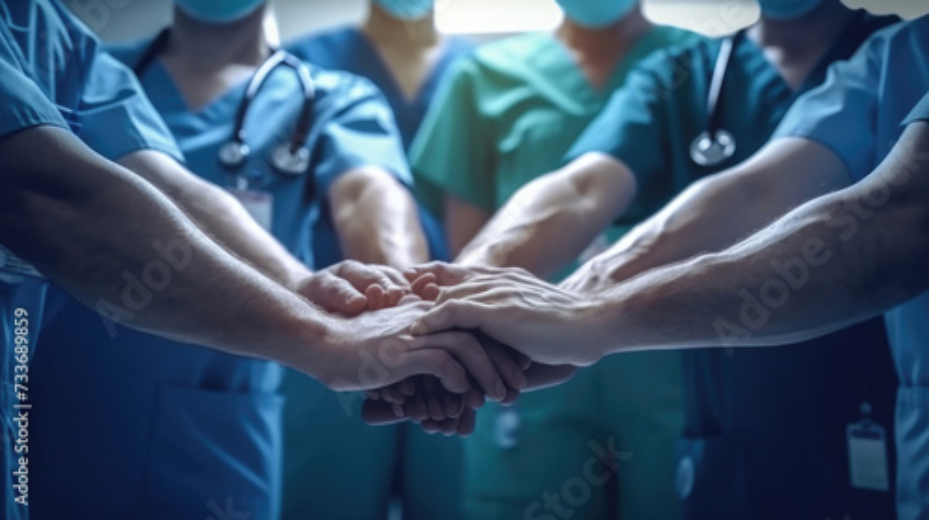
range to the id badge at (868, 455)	1.97 m
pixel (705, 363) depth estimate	2.12 m
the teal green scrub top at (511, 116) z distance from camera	2.41 m
